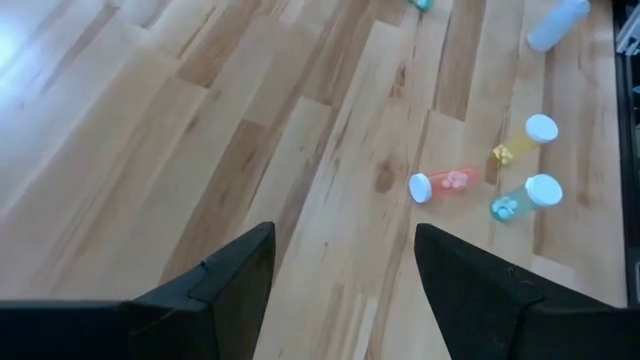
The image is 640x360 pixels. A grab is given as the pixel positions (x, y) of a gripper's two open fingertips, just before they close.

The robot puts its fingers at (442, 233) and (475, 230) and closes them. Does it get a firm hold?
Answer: No

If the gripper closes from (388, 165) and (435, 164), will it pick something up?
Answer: No

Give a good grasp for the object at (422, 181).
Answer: [[400, 192], [433, 189]]

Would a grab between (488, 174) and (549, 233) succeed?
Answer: Yes

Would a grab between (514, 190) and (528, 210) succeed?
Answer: No

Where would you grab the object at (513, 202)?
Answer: [[506, 177], [536, 224]]

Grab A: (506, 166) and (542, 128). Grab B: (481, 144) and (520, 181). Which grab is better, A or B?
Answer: A

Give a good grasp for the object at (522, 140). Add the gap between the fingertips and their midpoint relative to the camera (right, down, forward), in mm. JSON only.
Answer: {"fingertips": [[504, 124], [538, 161]], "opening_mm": 48, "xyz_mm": [194, -39, 314]}

